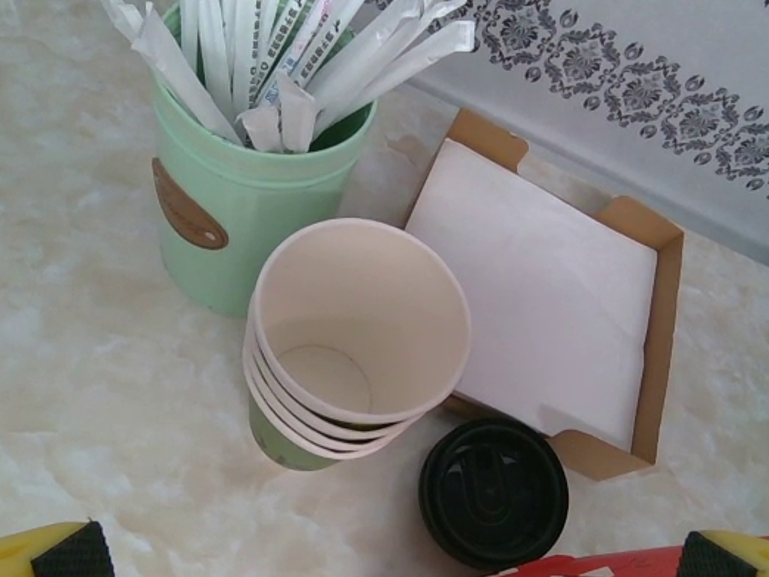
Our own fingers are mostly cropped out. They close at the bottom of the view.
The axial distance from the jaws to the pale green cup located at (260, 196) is 20.1 cm.
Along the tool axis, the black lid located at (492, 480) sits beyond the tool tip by 21.9 cm.
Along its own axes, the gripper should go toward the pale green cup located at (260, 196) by 6.2 cm to the left and 1.6 cm up.
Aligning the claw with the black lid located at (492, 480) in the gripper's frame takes 6.2 cm to the right and 16.3 cm down.
